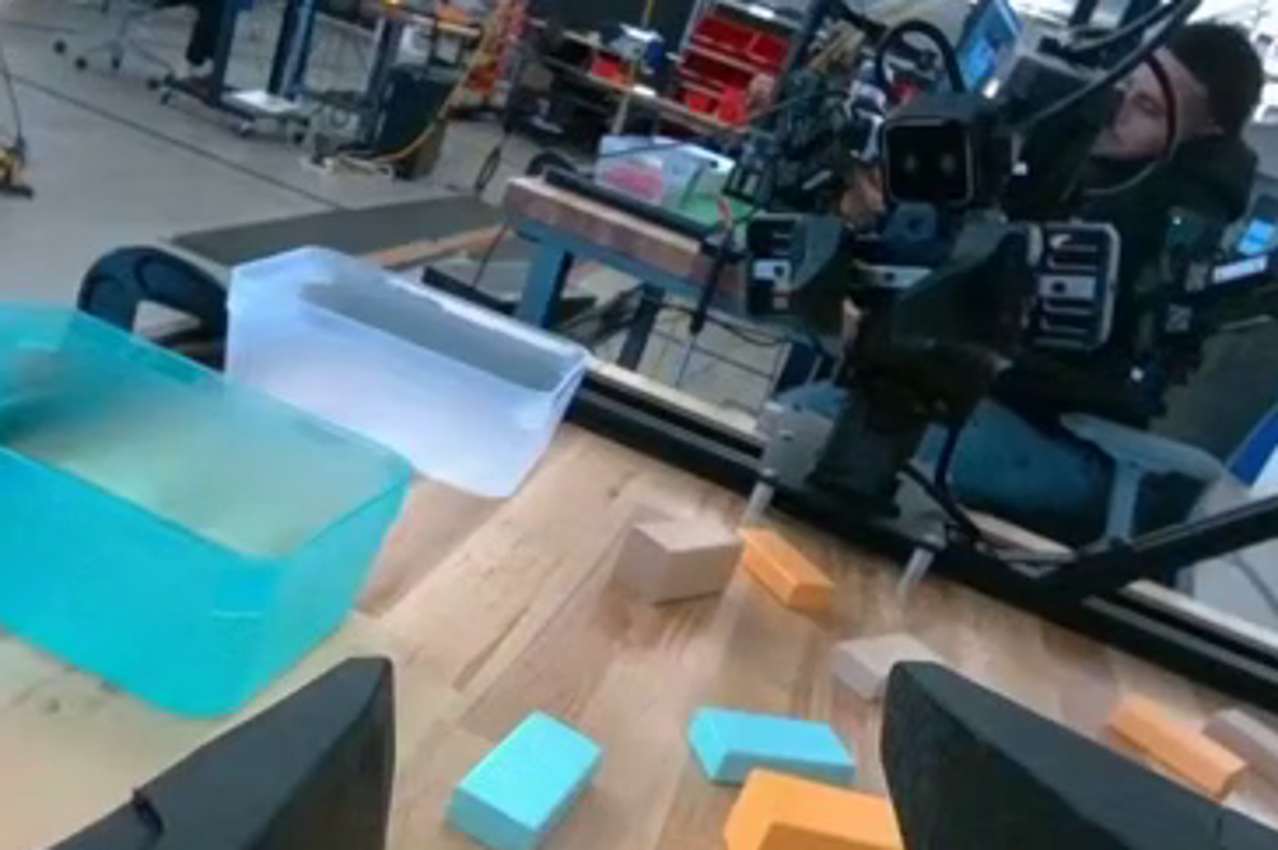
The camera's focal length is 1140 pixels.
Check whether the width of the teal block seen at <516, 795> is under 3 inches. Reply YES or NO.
YES
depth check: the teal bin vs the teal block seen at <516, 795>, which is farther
the teal bin
